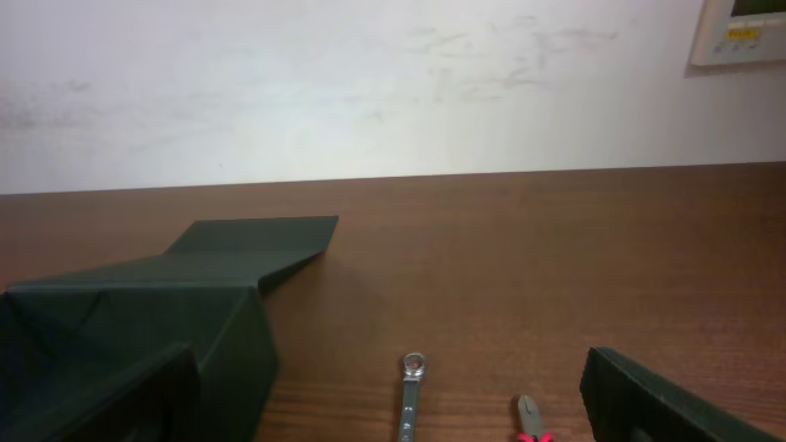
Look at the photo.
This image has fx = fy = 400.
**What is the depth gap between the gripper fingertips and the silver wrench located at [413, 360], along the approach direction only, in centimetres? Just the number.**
18.1

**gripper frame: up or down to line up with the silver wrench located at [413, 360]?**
down

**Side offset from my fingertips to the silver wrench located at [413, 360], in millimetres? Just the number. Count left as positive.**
-19

